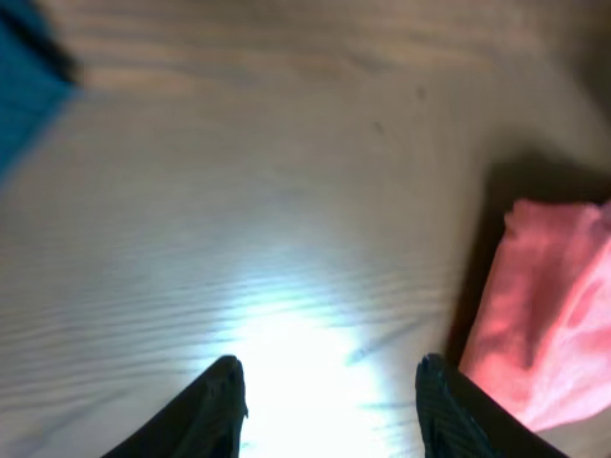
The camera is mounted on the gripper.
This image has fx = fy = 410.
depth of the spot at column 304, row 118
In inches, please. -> approximately 10.6 in
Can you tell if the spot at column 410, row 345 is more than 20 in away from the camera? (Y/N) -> N
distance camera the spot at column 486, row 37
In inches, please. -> approximately 11.1 in
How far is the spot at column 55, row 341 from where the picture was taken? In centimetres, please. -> approximately 26.6 cm
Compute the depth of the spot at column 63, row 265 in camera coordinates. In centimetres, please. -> approximately 25.9 cm
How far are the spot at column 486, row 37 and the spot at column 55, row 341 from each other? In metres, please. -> approximately 0.350 m
